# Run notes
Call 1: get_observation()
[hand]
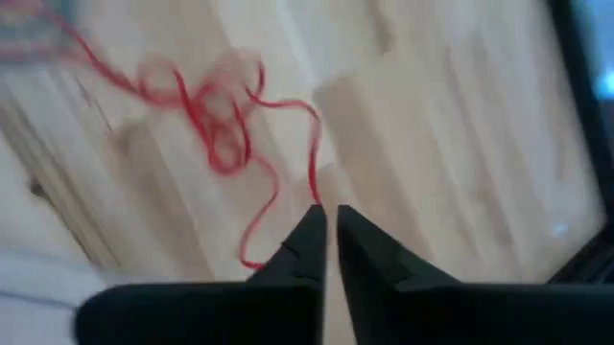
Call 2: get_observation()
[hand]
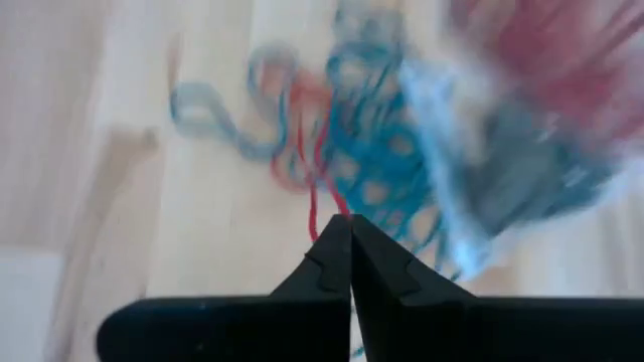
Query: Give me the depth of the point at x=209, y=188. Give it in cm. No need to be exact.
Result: 21 centimeters
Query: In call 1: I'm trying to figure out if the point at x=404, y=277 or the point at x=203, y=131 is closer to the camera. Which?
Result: The point at x=404, y=277
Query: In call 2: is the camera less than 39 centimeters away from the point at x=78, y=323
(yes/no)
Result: Yes
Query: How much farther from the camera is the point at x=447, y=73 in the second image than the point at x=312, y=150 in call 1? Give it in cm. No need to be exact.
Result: 6 centimeters
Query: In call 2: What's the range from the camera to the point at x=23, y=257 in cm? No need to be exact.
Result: 17 centimeters
